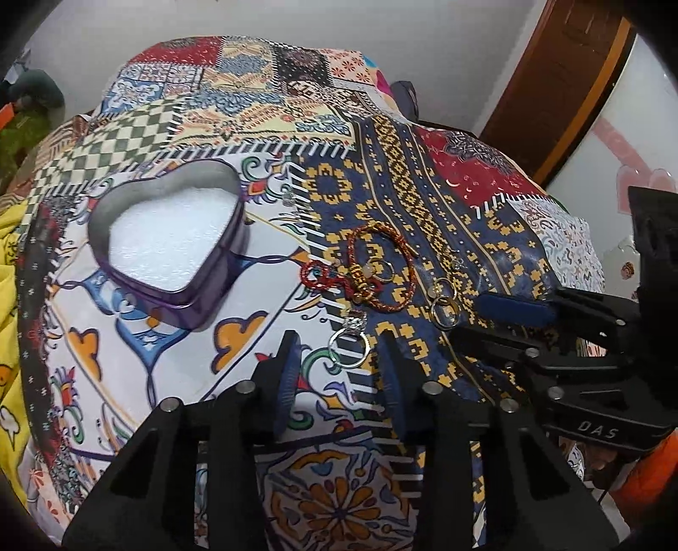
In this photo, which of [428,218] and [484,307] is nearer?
[484,307]

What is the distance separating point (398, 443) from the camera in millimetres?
99

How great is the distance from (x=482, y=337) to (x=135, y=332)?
18.0cm

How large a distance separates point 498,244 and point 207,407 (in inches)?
8.57

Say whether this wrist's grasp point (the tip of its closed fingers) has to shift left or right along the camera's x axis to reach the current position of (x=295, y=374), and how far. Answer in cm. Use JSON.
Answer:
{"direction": "left", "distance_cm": 1.8}

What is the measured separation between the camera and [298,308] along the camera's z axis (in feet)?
0.454

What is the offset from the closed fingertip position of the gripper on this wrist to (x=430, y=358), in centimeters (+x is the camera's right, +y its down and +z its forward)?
(5.3, 1.4, 0.7)

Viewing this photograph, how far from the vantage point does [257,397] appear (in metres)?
0.073

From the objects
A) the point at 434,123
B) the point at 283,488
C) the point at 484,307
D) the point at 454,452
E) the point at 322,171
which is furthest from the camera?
the point at 434,123

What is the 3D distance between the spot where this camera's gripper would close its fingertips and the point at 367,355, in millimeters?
17

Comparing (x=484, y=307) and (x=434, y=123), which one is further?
(x=434, y=123)

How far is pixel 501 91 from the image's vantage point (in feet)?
4.480

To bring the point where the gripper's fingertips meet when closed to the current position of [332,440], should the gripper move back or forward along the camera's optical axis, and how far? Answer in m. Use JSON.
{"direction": "back", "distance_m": 0.036}

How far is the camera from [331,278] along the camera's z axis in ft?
0.507

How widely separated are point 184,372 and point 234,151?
0.536ft

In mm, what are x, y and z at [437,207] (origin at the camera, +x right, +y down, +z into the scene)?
(92, -61, 226)

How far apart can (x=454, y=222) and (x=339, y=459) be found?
0.672ft

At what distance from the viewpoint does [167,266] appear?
0.101 metres

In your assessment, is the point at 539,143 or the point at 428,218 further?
the point at 539,143

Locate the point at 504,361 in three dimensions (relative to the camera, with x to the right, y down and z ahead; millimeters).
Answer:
(82, 44, 105)

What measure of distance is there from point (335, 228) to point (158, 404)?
0.149 metres

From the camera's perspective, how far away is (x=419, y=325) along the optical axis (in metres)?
0.150

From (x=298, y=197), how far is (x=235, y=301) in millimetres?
97

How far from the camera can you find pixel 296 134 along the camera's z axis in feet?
0.651

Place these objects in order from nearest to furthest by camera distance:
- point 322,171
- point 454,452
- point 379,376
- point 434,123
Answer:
point 454,452 → point 379,376 → point 322,171 → point 434,123

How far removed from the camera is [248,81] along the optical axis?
425 mm

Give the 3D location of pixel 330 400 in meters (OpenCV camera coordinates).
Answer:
(-0.004, 0.059, 0.110)
